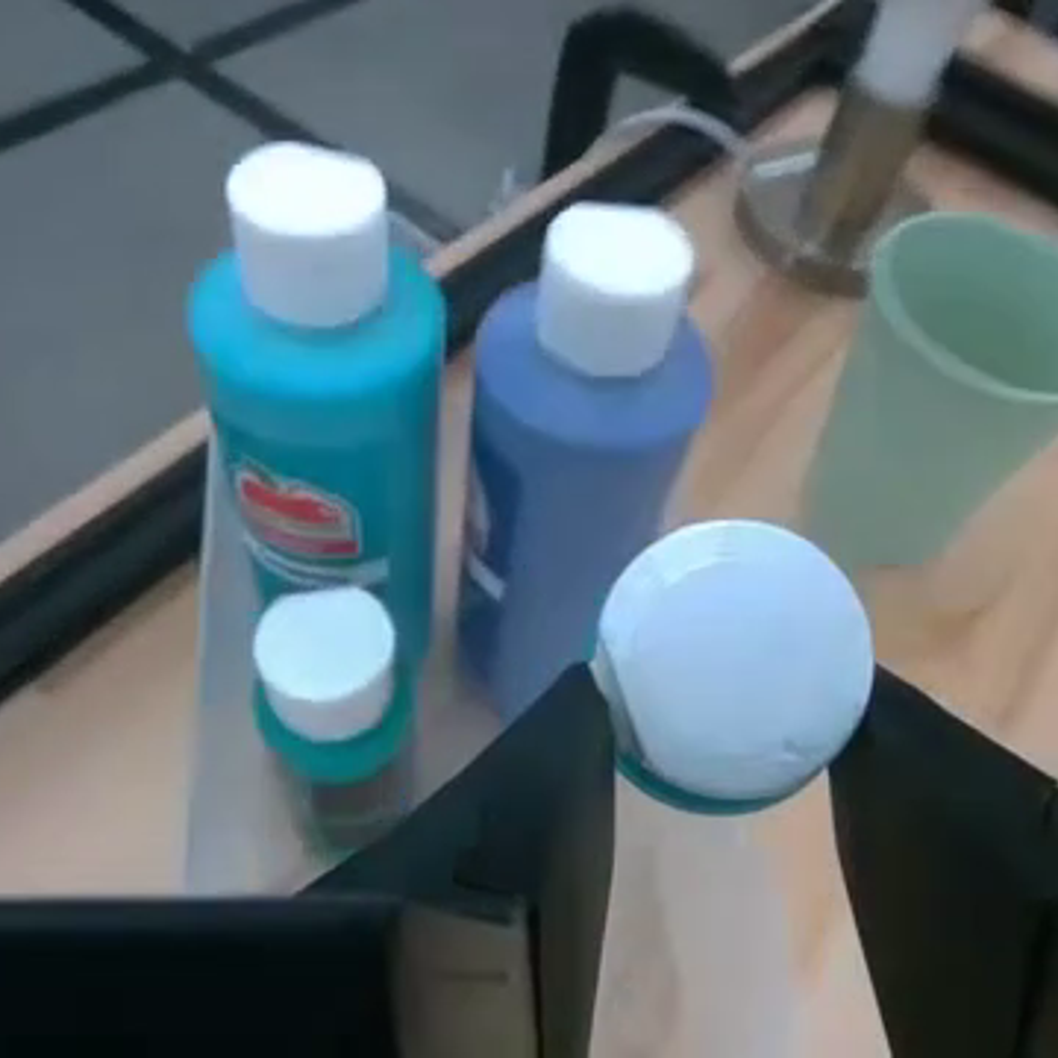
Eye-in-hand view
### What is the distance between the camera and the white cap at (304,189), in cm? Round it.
17 cm

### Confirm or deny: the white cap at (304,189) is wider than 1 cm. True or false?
True

